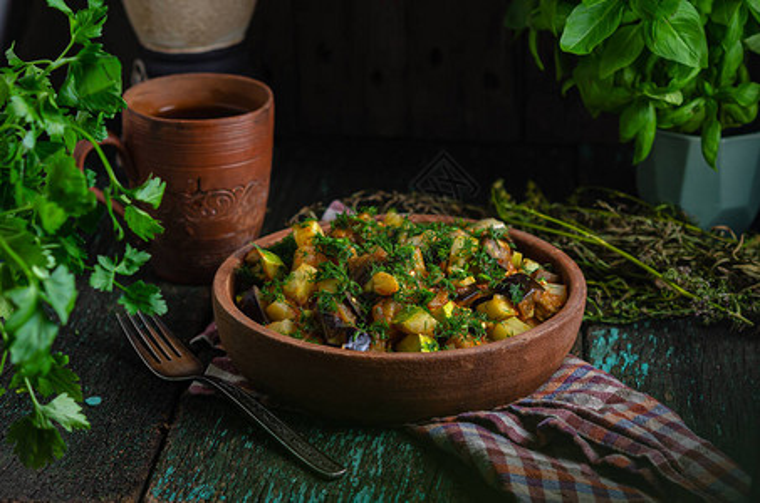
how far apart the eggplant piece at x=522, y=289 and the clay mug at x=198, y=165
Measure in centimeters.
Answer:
24.2 centimeters
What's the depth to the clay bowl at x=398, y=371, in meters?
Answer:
0.726 meters
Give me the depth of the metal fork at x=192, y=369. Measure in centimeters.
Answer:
81.3 centimeters
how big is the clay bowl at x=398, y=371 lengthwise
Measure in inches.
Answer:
7.1 inches
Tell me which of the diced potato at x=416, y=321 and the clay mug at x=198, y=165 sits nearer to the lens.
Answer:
the diced potato
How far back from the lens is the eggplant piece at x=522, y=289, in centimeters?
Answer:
76.9 centimeters
